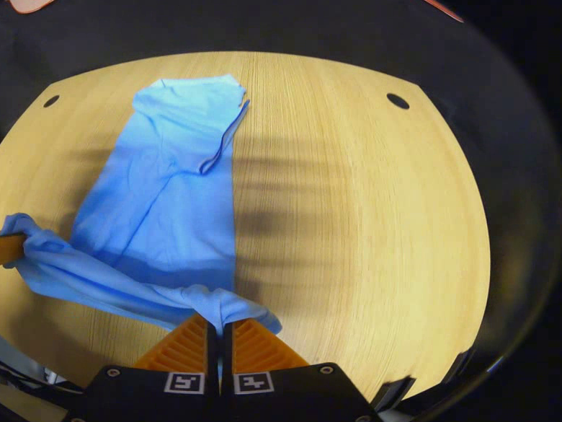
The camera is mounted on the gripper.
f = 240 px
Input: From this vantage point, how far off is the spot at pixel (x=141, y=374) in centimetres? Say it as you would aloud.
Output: Five centimetres
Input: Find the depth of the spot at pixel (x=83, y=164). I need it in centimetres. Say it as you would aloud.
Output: Twenty-four centimetres
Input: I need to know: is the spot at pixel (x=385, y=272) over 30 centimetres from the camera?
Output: No
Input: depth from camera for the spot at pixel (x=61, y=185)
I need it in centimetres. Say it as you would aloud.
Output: Twenty-two centimetres
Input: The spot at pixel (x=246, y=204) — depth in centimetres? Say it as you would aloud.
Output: Twenty-five centimetres
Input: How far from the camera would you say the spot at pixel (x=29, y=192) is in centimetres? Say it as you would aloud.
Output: Twenty centimetres
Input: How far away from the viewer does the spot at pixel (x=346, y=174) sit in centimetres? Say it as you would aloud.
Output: Twenty-nine centimetres
